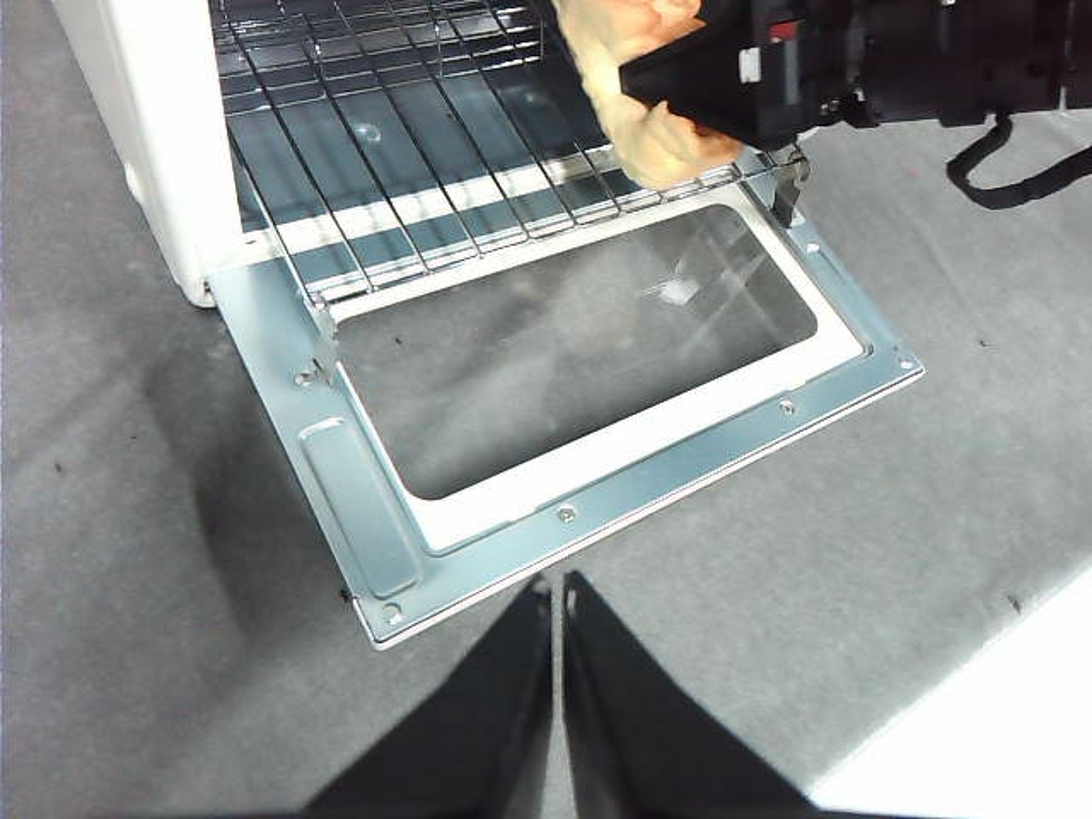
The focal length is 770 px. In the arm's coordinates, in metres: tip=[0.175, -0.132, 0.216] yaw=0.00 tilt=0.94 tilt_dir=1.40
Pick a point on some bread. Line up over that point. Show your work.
Bread: pixel (661, 145)
Going straight down, the gripper lands at: (444, 771)
Error right in the image ~ 0.062 m
Error up in the image ~ 0.223 m
Image right, in the arm's axes = (cos(yaw), sin(yaw)) = (cos(0.00), sin(0.00)) = (1.000, 0.000)
Image up, in the arm's axes = (-sin(yaw), cos(yaw)) = (0.000, 1.000)
Move = error right * image right + error up * image up = 0.062 * (1.000, 0.000) + 0.223 * (0.000, 1.000) = (0.062, 0.223) m
Target = tip + move = (0.175, -0.132) + (0.062, 0.223) = (0.237, 0.091) m
Distance to move = sqrt(0.062**2 + 0.223**2) = 0.231 m
Lined up before moving (within 0.02 m)? 0.231 >= 0.02, so no
